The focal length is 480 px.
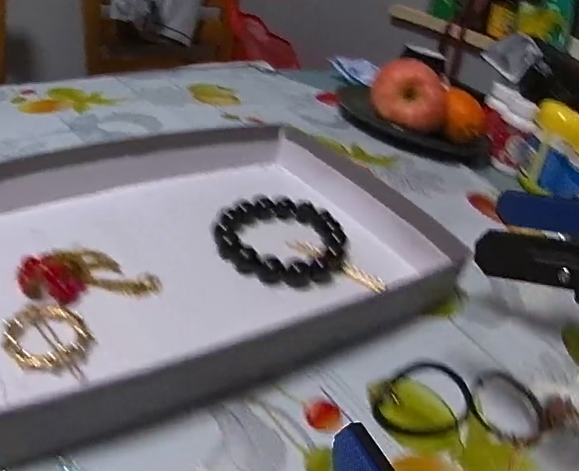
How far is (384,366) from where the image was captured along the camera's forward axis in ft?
0.77

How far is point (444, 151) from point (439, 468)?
39.7 centimetres

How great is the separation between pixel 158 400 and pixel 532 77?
0.64 m

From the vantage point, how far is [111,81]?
0.56 m

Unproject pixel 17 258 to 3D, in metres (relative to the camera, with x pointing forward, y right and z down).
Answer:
(0.239, -0.150, 0.010)

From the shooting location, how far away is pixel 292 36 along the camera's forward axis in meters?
1.45

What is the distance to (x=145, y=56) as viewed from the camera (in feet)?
3.88

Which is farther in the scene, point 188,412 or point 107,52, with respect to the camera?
point 107,52

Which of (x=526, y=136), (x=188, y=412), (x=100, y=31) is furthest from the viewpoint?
(x=100, y=31)

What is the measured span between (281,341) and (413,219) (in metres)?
0.16

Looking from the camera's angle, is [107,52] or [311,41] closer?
[107,52]

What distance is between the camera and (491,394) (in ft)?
0.77

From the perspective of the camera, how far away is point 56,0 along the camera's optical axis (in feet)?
3.58

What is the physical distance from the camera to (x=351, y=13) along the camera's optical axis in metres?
1.25

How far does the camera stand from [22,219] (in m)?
0.27

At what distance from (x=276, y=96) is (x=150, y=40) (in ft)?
2.33

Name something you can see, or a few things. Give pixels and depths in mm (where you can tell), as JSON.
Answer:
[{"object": "gold ring brooch", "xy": [19, 343]}, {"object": "shallow grey tray", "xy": [182, 394], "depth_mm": 174}, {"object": "black bead bracelet", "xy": [282, 278]}]

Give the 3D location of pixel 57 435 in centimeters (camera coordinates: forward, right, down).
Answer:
(14.4, -7.9, 6.9)
